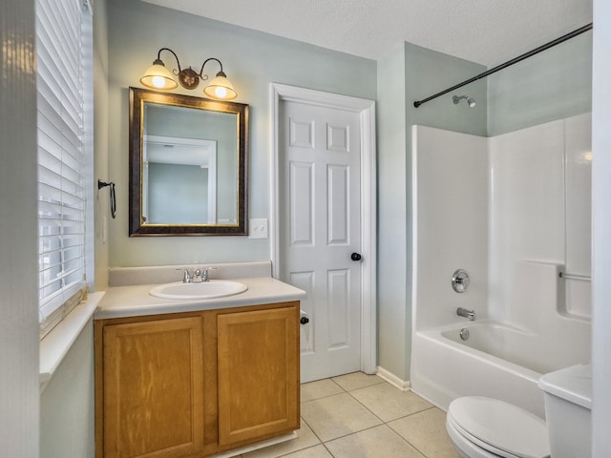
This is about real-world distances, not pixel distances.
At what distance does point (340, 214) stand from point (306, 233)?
31cm

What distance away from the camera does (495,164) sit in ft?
8.68

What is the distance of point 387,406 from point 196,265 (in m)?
1.52

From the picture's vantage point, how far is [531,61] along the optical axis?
247cm

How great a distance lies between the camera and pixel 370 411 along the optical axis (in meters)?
2.09

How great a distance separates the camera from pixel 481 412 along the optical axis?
140 cm

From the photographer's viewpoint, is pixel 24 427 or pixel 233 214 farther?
pixel 233 214

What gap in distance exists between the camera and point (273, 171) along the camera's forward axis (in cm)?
228

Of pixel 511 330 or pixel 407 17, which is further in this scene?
pixel 511 330

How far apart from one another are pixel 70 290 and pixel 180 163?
3.54ft

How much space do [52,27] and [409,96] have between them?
2083 mm

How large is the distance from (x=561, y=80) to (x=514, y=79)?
36 cm

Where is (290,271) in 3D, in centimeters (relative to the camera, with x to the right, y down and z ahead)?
(-11, 31, 243)

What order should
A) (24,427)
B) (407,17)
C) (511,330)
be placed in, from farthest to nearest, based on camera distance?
(511,330)
(407,17)
(24,427)

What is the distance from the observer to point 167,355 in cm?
149

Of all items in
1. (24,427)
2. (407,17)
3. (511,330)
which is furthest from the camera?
(511,330)

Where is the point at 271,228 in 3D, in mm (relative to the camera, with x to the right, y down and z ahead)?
(-234, -3, 2293)

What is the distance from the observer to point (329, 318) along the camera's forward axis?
255 centimetres

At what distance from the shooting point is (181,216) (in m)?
2.05

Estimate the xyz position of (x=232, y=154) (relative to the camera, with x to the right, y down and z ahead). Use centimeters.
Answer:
(-48, -49, 218)

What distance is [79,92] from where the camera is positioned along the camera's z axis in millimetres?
1306

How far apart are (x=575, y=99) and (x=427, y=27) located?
3.63ft
